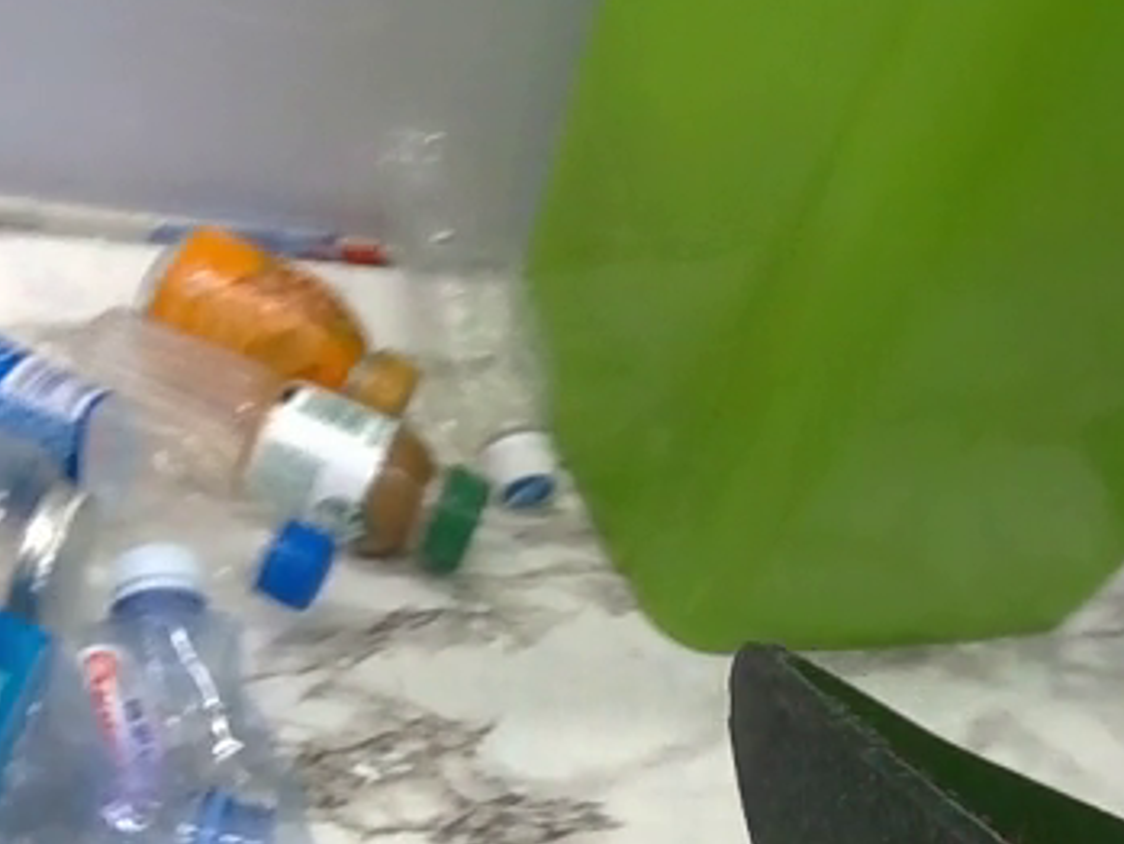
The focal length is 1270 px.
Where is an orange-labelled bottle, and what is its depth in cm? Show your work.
Position in the image: (217, 288)
Endpoints: (162, 261), (417, 376)
Size in pixels = √((417 − 162)² + (376 − 261)²) = 280 px
Physical size ≈ 11.6 cm
Distance from the camera = focal length × physical size ÷ size in pixels = 1270 × 11.6 ÷ 280 = 52.6 cm
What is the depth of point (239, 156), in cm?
64.0
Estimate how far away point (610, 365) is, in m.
0.533
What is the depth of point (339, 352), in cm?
52.3
